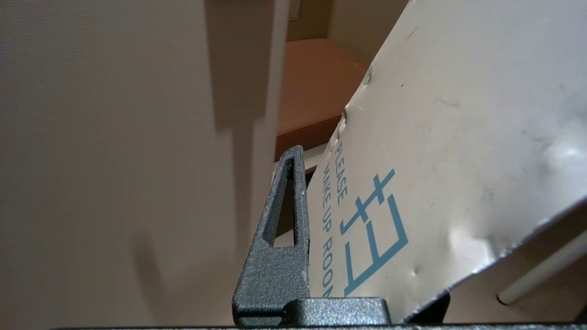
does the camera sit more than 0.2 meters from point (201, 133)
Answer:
Yes
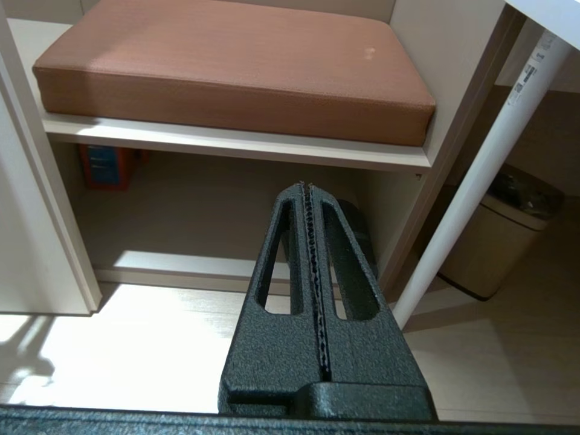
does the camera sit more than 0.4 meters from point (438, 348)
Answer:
Yes
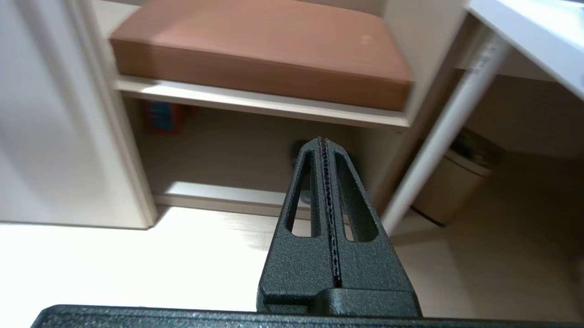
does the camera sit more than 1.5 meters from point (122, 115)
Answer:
No
